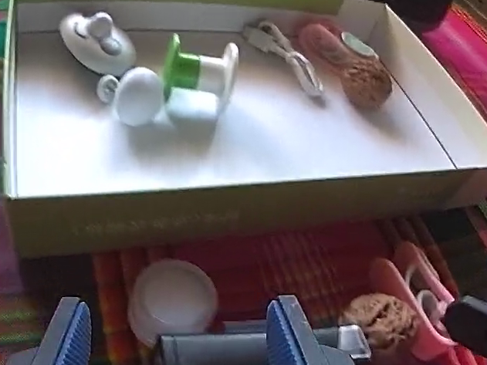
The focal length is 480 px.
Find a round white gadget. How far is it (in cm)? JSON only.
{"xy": [174, 298], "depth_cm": 14.6}
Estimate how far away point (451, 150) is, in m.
0.245
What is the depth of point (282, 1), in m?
0.267
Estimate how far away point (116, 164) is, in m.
0.197
